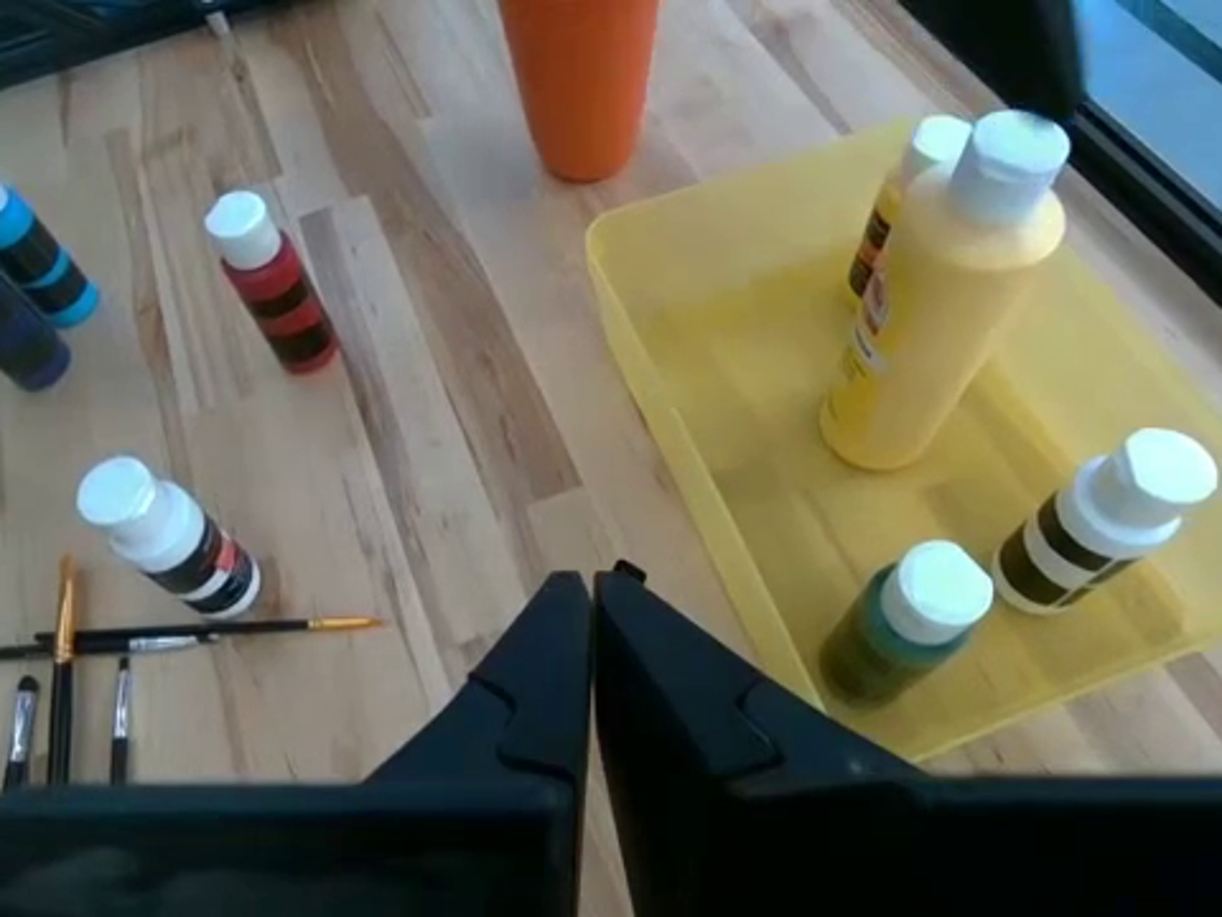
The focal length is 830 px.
[request] Someone wants to drag the black-and-white bottle at (169, 543) to the green bottle at (907, 625). Do they drag it right or left in the picture?
[reply] Right.
[request] To put the orange cup at the red bottle at (271, 281), which way in the frame must it move? Answer with up or down.
[reply] Down.
[request] Across the image, toward the yellow tray at (709, 383), which way does the black-and-white bottle at (169, 543) need to go? Left or right?
[reply] Right.
